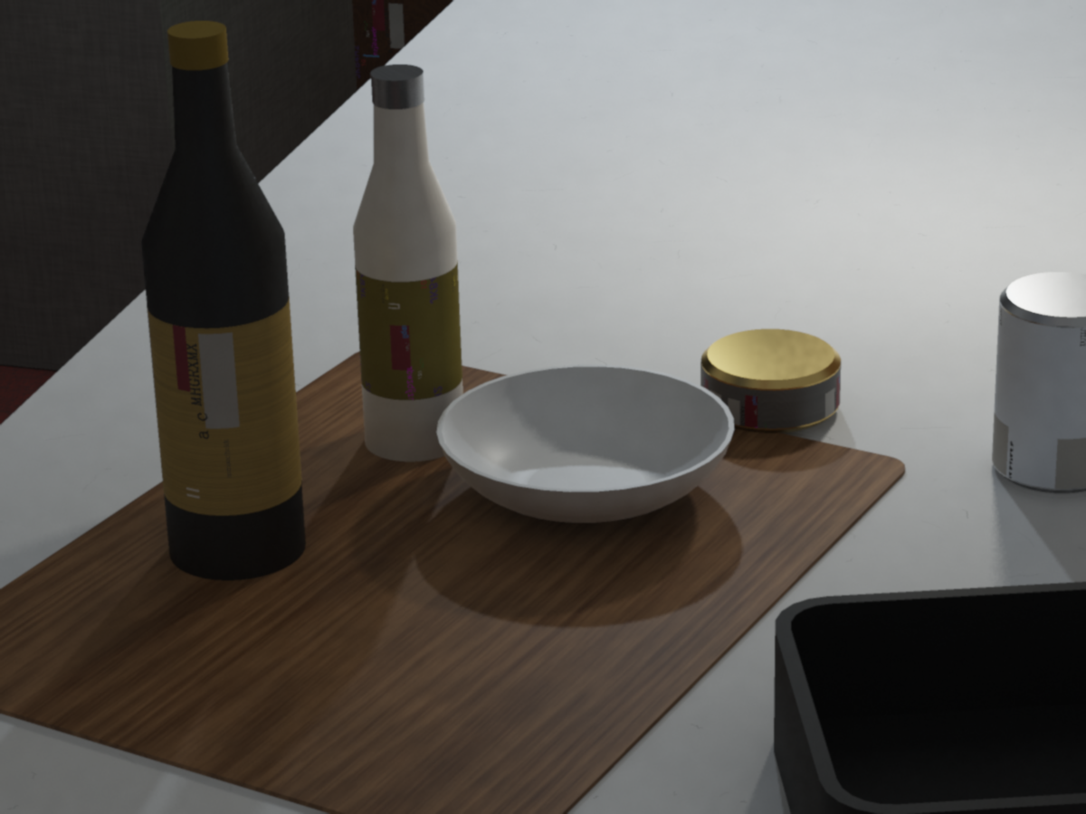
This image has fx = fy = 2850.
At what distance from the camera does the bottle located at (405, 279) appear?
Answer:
approx. 164 centimetres
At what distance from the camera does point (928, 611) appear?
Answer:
approx. 139 centimetres
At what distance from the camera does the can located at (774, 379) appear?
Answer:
approx. 169 centimetres
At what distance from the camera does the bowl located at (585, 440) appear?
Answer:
approx. 169 centimetres
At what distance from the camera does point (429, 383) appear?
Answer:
approx. 167 centimetres
